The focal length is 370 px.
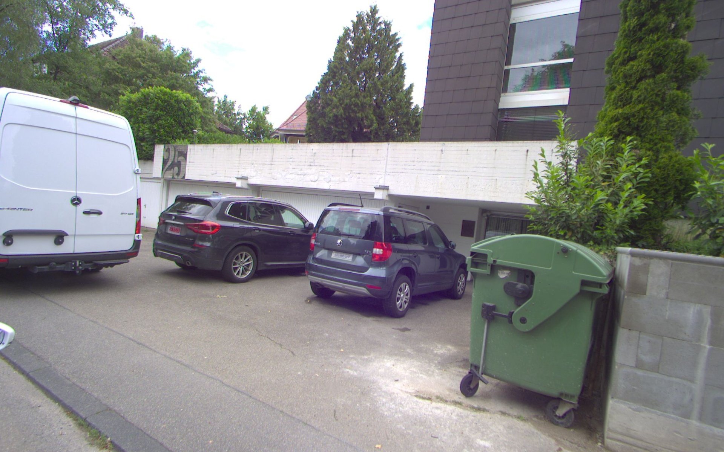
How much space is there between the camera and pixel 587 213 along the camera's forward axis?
399 cm

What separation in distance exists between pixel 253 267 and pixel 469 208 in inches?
257

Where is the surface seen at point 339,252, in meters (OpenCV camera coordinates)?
(-0.37, 0.25, 5.88)

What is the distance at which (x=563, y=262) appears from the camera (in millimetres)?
2782

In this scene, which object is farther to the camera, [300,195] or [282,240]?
[300,195]

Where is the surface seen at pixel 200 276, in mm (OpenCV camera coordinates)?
(-3273, 779, 7459)

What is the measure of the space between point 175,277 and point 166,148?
9.97m

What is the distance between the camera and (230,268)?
6.86m

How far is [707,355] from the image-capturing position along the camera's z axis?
2.43 m

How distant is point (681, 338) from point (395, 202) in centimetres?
798

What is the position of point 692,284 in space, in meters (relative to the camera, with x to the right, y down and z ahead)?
(2.20, 0.31, 2.50)

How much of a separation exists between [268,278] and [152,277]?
224 cm

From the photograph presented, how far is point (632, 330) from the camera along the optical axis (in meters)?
2.65

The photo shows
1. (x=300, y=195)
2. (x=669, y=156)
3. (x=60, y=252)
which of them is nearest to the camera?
(x=669, y=156)

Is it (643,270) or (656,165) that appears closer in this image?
(643,270)

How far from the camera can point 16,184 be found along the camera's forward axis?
15.4 feet

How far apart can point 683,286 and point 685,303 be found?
11 centimetres

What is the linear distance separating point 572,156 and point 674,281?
235cm

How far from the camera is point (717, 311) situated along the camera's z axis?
2420 millimetres

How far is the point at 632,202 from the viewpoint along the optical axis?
164 inches

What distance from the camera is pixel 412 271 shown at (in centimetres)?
613

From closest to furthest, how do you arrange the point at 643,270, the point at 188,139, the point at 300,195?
the point at 643,270, the point at 300,195, the point at 188,139
